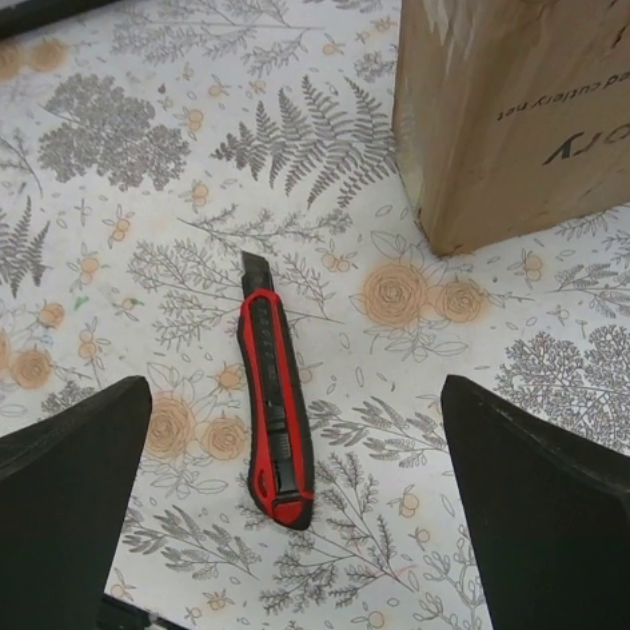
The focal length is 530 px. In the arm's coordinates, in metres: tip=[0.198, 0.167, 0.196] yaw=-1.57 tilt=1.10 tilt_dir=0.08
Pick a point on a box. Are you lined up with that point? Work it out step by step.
Box: at (546, 110)
Going straight down, the gripper lands at: (343, 417)
Error right in the picture ≈ 0.088 m
Error up in the picture ≈ 0.106 m
Picture right, in the arm's axes = (cos(yaw), sin(yaw)) = (cos(-1.57), sin(-1.57)) = (0.001, -1.000)
Picture up, in the arm's axes = (-sin(yaw), cos(yaw)) = (1.000, 0.001)
Move = error right × picture right + error up × picture up = 0.088 × (0.001, -1.000) + 0.106 × (1.000, 0.001) = (0.106, -0.088) m
New position = tip + move = (0.198, 0.167) + (0.106, -0.088) = (0.304, 0.079) m
Distance to move = √(0.106² + (-0.088)²) = 0.138 m
Lined up (within 0.02 m)? 0.138 ≥ 0.02, so no
